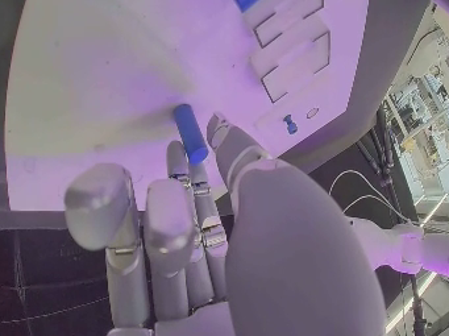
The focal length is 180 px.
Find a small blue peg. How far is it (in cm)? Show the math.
Location: (190, 133)
Edges: (179, 104), (201, 162)
Apparent size = √((201 − 179)² + (162 − 104)²) = 62 px
Physical size ≈ 4.5 cm
Distance from the camera = focal length × physical size / apparent size = 180 × 4.5 / 62 = 13.1 cm
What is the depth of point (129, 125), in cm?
12.5
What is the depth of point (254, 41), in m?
0.121
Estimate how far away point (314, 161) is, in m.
0.577
